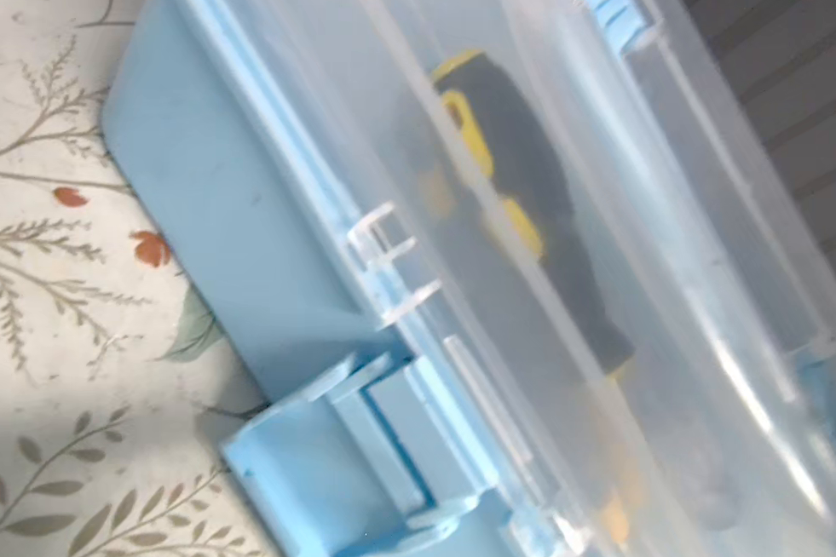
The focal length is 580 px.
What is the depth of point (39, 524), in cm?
13.1
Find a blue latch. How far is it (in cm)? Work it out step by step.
Position in the image: (364, 467)
Opposite edges: (311, 381), (415, 548)
Span in the image = √((415 - 311)² + (548 - 381)²) = 197 px
Physical span ≈ 4.5 cm
Depth = focal length × physical span / span in the image = 580 × 4.5 / 197 = 13.2 cm
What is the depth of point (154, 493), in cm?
15.0
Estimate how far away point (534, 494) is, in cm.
12.8
